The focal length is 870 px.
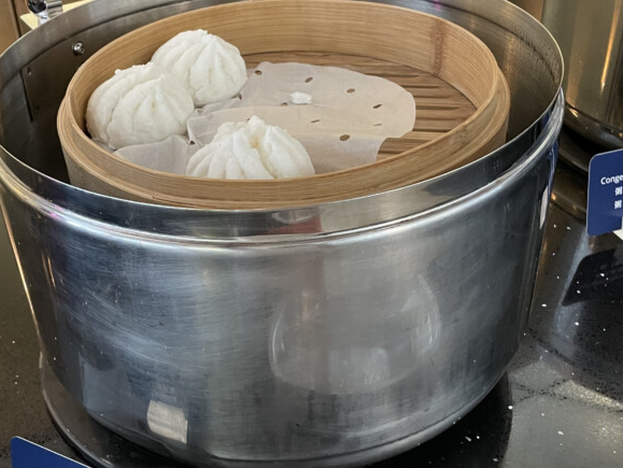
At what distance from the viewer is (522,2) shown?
138 centimetres

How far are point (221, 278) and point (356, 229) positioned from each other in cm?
8

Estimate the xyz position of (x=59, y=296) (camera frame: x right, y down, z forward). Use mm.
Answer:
(-158, 39, 538)

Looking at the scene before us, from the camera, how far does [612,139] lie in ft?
3.07

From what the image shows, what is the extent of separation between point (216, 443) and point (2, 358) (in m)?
0.29

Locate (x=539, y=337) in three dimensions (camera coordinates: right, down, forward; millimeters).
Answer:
(198, 90, 776)

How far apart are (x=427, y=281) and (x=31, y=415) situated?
0.37 m

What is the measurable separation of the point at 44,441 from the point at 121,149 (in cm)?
24

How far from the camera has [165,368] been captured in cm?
51

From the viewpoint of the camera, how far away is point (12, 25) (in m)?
2.25

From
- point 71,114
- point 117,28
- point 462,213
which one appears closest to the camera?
point 462,213

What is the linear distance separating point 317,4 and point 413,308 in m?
0.33

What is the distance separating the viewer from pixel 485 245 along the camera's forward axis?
53 cm

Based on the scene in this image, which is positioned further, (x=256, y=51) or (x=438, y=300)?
(x=256, y=51)

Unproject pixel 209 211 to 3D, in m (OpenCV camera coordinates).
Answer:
(-0.05, -0.01, 0.45)

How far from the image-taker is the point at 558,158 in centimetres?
101

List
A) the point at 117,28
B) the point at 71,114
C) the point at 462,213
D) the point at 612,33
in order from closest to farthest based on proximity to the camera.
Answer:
the point at 462,213 < the point at 71,114 < the point at 117,28 < the point at 612,33

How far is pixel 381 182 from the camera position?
1.71 ft

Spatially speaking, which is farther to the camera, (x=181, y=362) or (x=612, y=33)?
(x=612, y=33)

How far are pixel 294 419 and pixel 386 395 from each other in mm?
58

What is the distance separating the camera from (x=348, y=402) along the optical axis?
1.74 ft

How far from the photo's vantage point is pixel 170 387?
52cm
